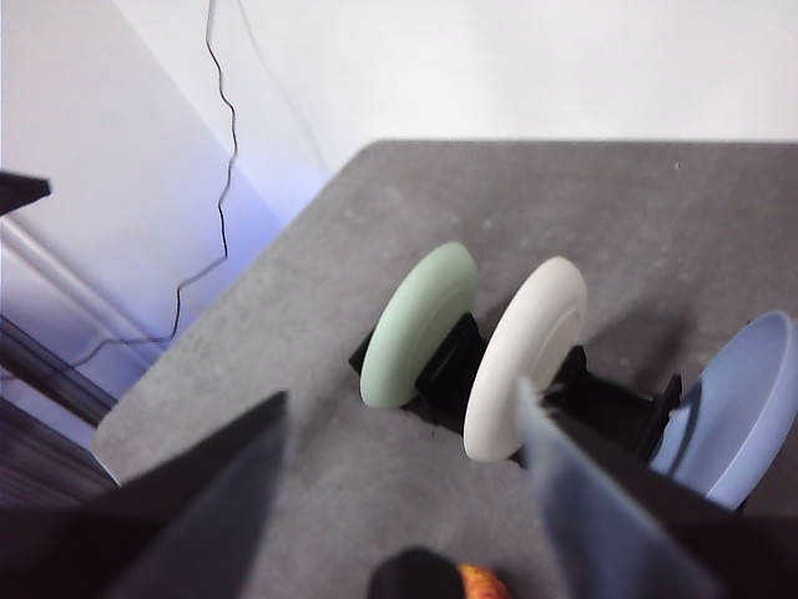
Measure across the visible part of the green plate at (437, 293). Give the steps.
True span ≈ 18.5 cm
Opposite edges: (366, 402), (466, 250)
Span in the image = √((466 − 366)² + (402 − 250)²) = 182 px
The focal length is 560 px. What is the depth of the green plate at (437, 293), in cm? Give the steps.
Distance = focal length × true span ÷ span in the image = 560 × 18.5 ÷ 182 = 56.9 cm
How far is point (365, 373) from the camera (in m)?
0.545
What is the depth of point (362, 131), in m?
1.194
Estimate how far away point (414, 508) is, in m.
0.581
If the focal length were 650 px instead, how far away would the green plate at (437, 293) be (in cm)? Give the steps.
Distance = focal length × true span ÷ span in the image = 650 × 18.5 ÷ 182 = 66.1 cm
